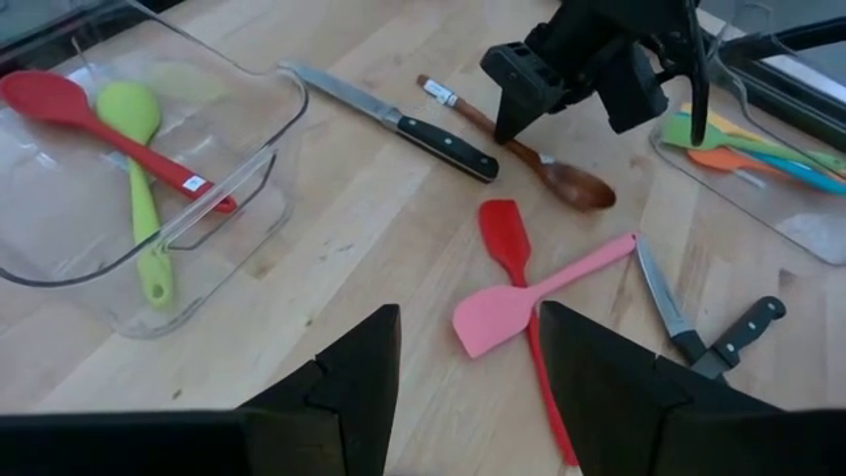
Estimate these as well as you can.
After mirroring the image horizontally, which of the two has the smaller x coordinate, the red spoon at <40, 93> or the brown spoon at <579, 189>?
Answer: the brown spoon
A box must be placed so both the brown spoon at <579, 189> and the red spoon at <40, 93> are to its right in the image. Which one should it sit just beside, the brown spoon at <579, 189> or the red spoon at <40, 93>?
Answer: the red spoon
